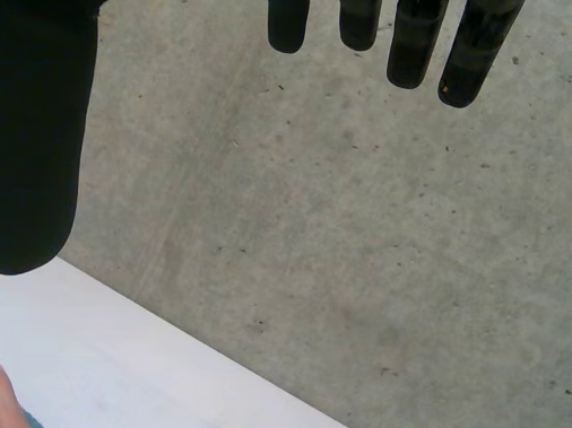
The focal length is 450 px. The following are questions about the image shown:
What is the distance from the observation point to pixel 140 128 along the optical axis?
28.87 inches

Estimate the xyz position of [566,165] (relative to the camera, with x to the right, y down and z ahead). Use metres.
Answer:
(0.389, -0.067, 0.624)

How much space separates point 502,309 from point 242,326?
0.39m

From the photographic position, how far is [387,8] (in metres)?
0.65

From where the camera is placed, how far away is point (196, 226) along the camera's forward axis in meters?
0.72

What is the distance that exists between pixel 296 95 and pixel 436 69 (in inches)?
8.16

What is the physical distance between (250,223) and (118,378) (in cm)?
29.1

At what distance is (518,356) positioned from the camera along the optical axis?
65.0cm

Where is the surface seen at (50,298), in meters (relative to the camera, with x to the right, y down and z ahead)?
(-0.348, 0.126, 0.646)

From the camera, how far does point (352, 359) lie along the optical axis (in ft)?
2.27

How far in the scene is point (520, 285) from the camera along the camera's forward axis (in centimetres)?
64.4

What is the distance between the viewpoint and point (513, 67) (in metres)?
0.63

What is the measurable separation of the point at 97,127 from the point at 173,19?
221mm

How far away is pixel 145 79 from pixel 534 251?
2.139 ft

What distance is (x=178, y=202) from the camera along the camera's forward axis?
2.392 ft

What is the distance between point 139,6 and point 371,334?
648 millimetres

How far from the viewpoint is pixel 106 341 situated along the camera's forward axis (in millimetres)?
618

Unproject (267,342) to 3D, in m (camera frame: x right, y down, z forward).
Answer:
(-0.030, 0.206, 0.714)
